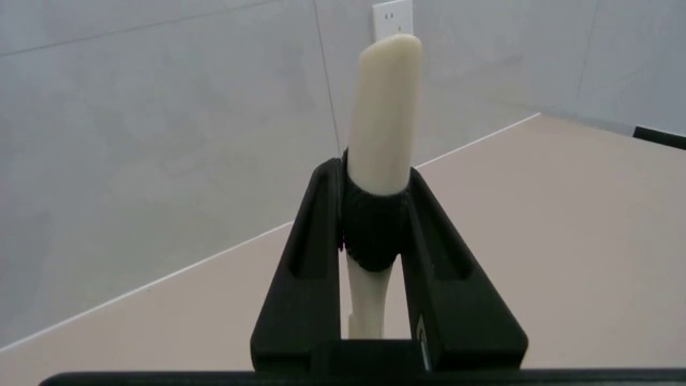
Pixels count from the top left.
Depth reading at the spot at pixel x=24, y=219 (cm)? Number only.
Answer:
39
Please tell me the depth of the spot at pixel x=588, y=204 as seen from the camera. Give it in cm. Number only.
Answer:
52
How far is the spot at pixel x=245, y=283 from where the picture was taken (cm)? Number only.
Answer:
49
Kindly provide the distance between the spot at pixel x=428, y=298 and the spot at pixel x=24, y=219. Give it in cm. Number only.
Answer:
49
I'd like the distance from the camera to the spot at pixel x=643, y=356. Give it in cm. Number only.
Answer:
35
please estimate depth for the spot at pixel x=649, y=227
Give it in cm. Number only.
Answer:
47
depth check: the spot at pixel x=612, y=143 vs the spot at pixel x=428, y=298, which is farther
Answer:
spot at pixel x=612, y=143
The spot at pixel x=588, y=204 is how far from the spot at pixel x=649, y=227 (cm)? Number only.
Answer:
7
